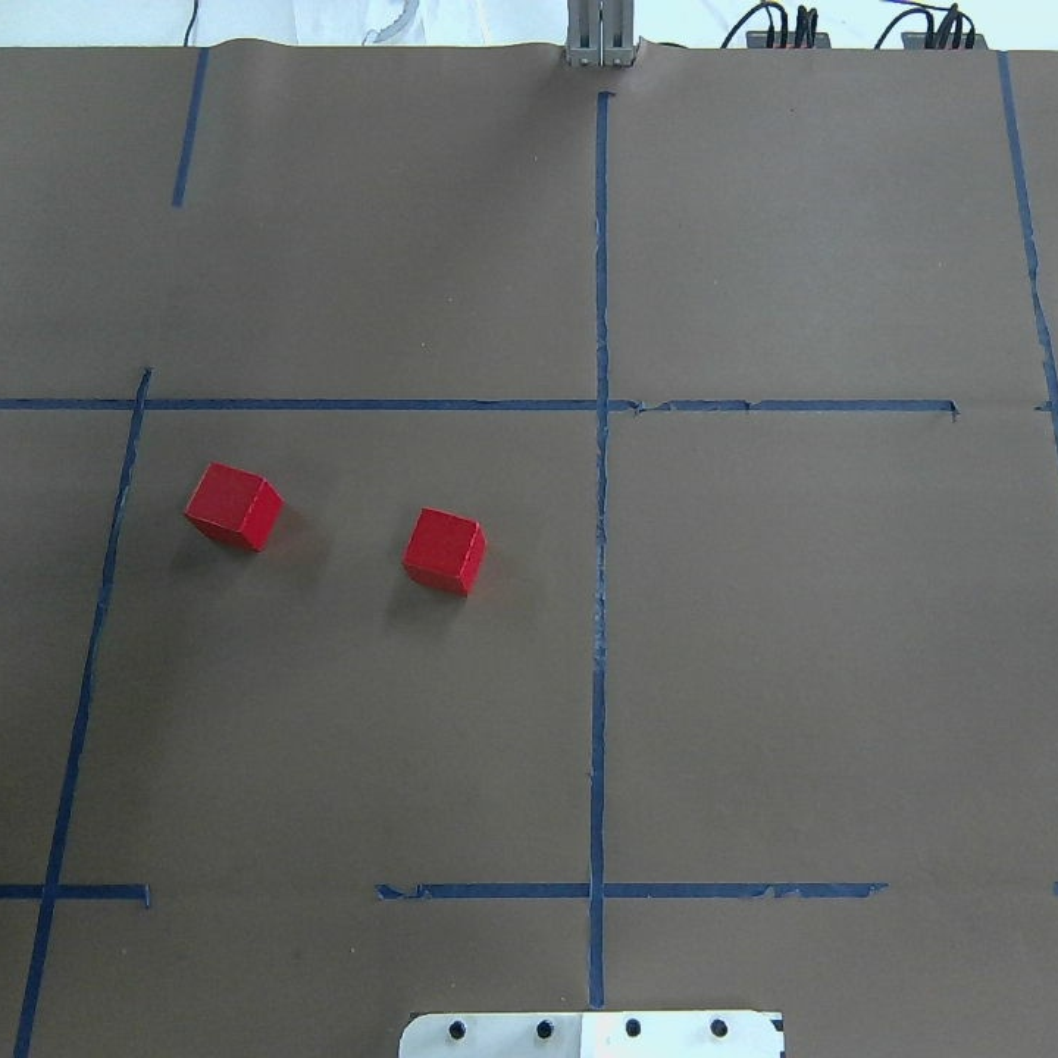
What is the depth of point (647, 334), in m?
0.926
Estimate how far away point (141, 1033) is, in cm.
71.6
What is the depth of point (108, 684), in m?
0.807
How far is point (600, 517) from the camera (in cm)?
86.0
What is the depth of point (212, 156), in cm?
98.3
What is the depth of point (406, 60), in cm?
103.1
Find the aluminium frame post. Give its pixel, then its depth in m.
(600, 33), 0.992 m
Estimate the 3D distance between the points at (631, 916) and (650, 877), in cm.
3.0
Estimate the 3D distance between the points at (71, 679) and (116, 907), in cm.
18.1
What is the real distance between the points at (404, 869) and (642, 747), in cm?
19.8
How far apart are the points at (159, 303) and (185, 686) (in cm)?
35.9
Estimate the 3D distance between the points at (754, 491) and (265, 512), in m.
0.404
